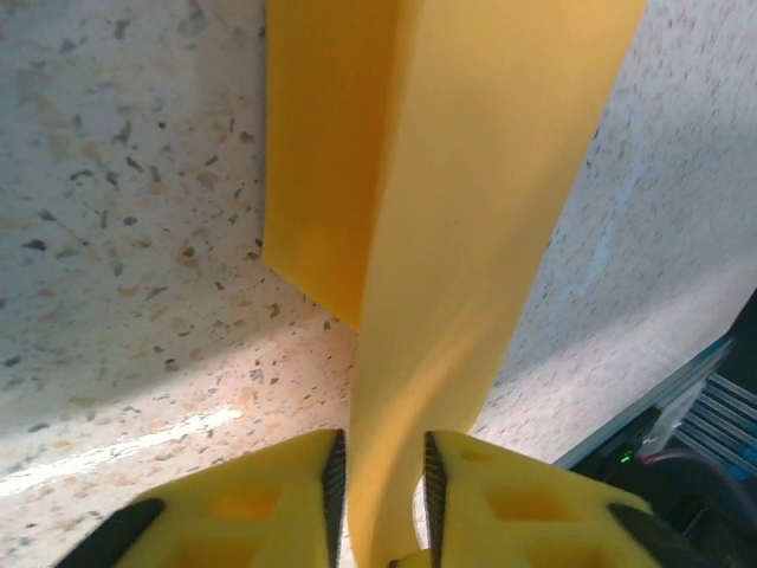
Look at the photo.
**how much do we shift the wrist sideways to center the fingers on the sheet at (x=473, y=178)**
right: 20 mm

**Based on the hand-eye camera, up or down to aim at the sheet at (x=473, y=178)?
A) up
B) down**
A

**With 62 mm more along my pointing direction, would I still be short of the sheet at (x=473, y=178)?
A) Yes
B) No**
B

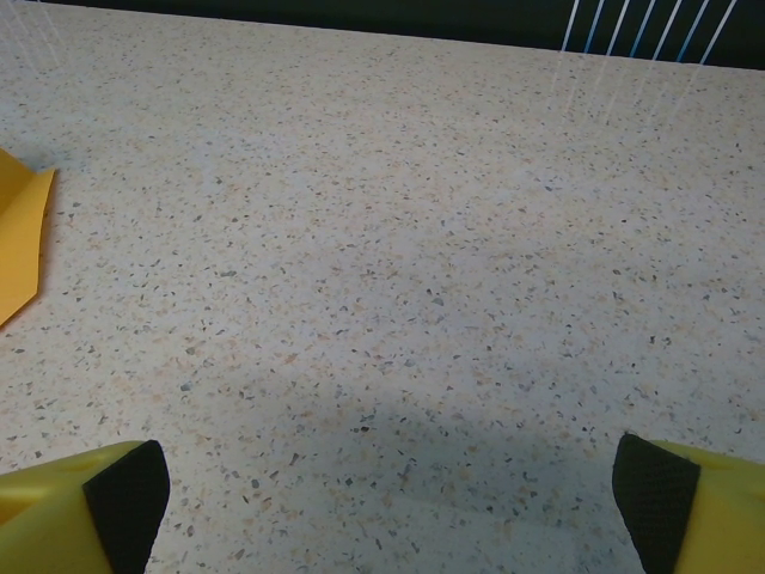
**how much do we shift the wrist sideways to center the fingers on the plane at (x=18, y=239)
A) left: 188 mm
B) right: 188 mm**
A

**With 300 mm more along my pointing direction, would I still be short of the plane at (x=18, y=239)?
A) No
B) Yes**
A

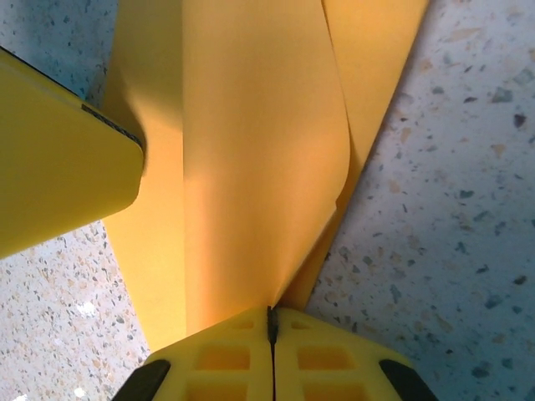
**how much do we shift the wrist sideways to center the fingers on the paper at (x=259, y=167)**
left: 4 mm

